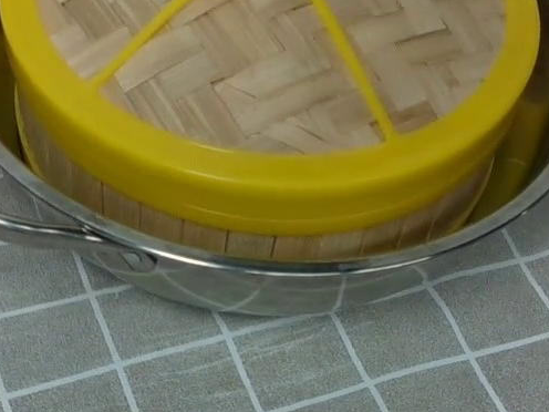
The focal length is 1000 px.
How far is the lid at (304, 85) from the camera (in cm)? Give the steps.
Physical span ≈ 19.1 cm
Edges: (18, 85), (525, 85)
Span in the image = 525 - 18 = 507 px
Depth = focal length × physical span / span in the image = 1000 × 19.1 / 507 = 37.7 cm
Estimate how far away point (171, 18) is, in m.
0.369
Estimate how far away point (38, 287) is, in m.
0.415
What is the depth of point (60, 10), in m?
0.380
